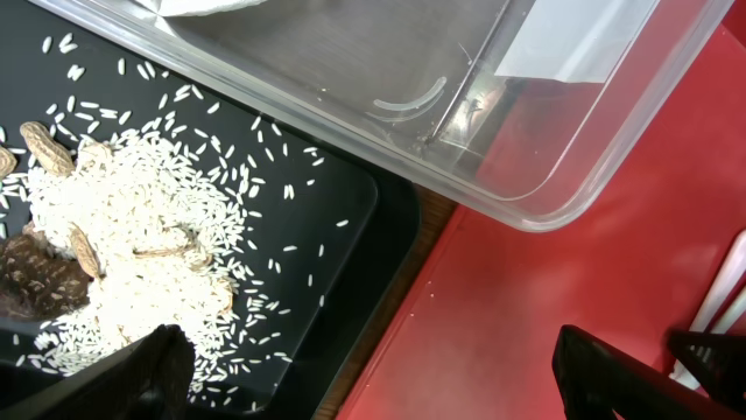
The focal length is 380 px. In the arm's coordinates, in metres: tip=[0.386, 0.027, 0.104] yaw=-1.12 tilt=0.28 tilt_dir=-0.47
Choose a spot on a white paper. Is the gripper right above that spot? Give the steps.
White paper: at (576, 35)
Going straight down, the gripper lands at: (324, 216)
Offset right in the image ≈ 0.086 m
Offset up in the image ≈ 0.083 m
Image right, in the arm's axes = (cos(yaw), sin(yaw)) = (cos(-1.12), sin(-1.12)) = (0.436, -0.900)
Image up, in the arm's axes = (-sin(yaw), cos(yaw)) = (0.900, 0.436)
Move = offset right * image right + offset up * image up = 0.086 * (0.436, -0.900) + 0.083 * (0.900, 0.436) = (0.112, -0.041) m
Target = tip + move = (0.386, 0.027) + (0.112, -0.041) = (0.498, -0.014) m
Length of the move = sqrt(0.112^2 + (-0.041)^2) = 0.119 m
Lined up (within 0.02 m)? 0.119 >= 0.02, so no
